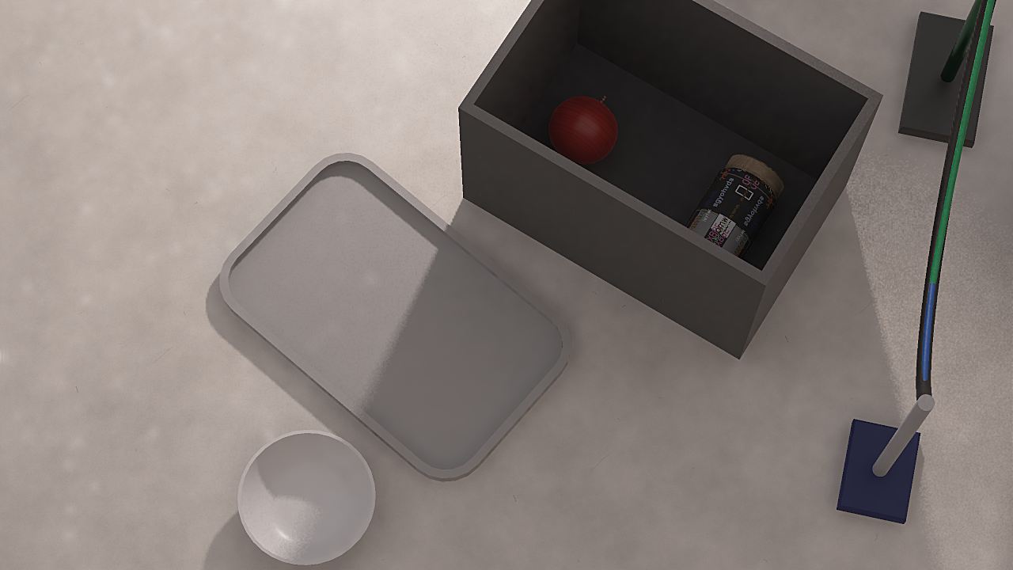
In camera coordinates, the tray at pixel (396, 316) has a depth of 2.05 metres.
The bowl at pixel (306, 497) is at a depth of 1.99 metres.
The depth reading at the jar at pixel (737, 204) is 2.02 metres.
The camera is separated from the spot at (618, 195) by 1.85 metres.
